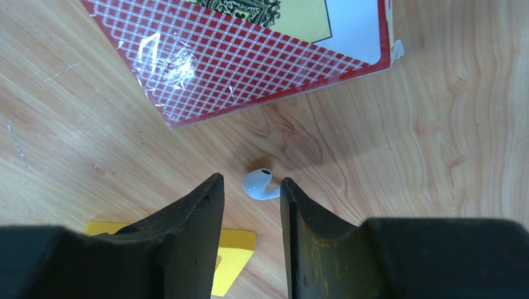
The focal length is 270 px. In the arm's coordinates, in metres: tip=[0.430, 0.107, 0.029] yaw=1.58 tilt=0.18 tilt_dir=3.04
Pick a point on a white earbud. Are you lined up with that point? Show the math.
White earbud: pixel (257, 179)
Going straight down, the gripper lands at: (251, 177)
Offset right in the picture ~ 0.004 m
Offset up in the picture ~ 0.000 m
Picture right, in the arm's axes = (cos(yaw), sin(yaw)) = (cos(1.58), sin(1.58)) = (-0.009, 1.000)
Picture up, in the arm's axes = (-sin(yaw), cos(yaw)) = (-1.000, -0.009)
Move = offset right * picture right + offset up * picture up = 0.004 * (-0.009, 1.000) + 0.000 * (-1.000, -0.009) = (0.000, 0.004) m
New position = tip + move = (0.430, 0.107) + (0.000, 0.004) = (0.430, 0.111) m
Length of the move = sqrt(0.000**2 + 0.004**2) = 0.004 m
Lined up (within 0.02 m)? 0.004 < 0.02, so yes
